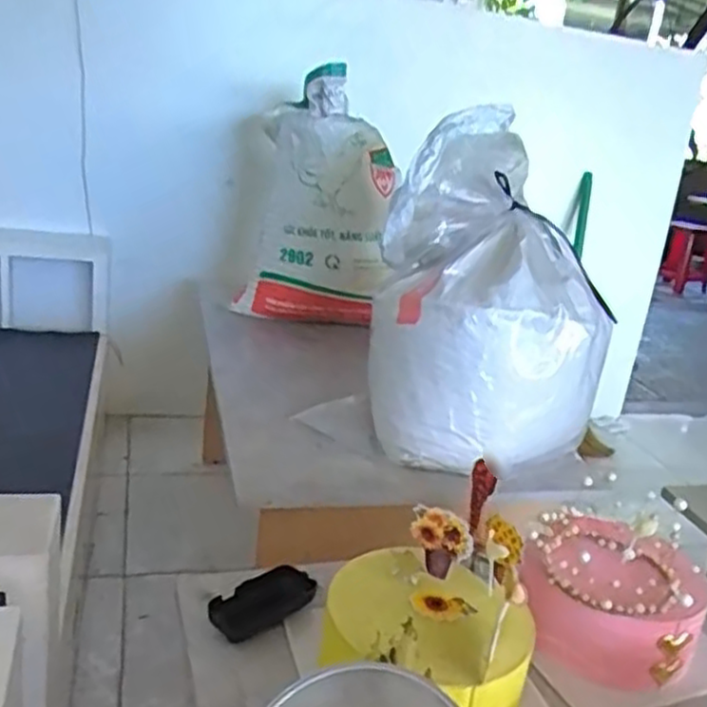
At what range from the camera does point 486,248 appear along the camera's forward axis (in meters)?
1.111

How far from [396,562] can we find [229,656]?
18.0cm

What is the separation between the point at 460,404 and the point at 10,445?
0.878 m

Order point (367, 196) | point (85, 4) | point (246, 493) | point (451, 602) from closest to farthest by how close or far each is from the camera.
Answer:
point (451, 602)
point (246, 493)
point (367, 196)
point (85, 4)

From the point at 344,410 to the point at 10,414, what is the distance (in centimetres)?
68.3

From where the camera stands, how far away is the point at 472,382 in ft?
3.356

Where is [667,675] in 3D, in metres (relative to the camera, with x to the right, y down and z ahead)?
(0.292, 0.299, 0.688)

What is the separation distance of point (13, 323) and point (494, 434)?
1.401m

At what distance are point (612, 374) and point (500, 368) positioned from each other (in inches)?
68.91

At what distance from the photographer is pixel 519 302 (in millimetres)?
1029

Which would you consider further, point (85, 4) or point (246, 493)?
point (85, 4)

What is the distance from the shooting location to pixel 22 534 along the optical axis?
0.788 m

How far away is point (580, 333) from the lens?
3.406 feet

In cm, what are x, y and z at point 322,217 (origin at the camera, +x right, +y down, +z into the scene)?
(-6.3, -28.0, 151.9)

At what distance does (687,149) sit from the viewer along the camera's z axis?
2.466m

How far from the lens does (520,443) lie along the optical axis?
3.491 feet

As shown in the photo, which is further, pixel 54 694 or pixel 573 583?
pixel 54 694

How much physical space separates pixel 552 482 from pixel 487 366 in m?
0.234

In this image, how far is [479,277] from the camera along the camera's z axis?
1073 mm

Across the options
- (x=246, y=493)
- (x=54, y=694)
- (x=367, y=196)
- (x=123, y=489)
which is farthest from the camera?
(x=123, y=489)

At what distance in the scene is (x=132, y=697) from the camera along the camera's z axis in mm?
1216

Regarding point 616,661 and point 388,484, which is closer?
point 616,661

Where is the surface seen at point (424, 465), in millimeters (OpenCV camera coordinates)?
(101, 159, 1052)
